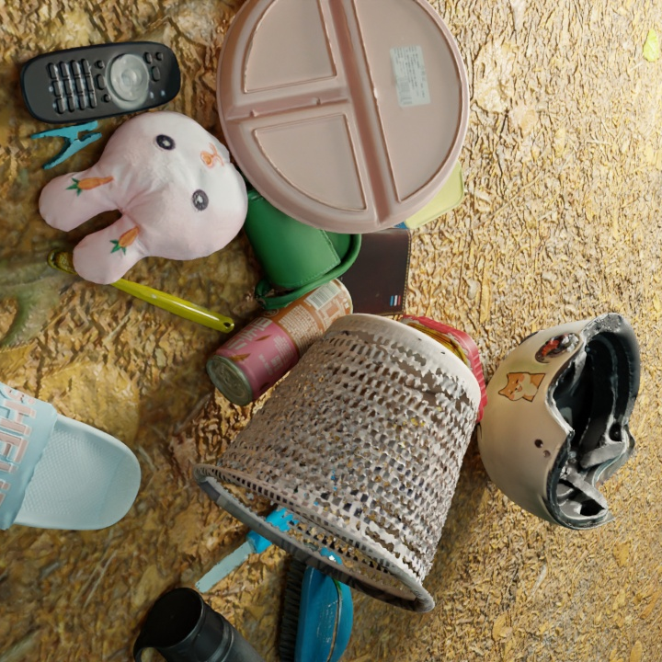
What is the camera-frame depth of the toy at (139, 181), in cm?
65.1
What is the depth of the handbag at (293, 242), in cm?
75.8
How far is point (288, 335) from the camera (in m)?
0.752
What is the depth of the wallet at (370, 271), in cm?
87.6
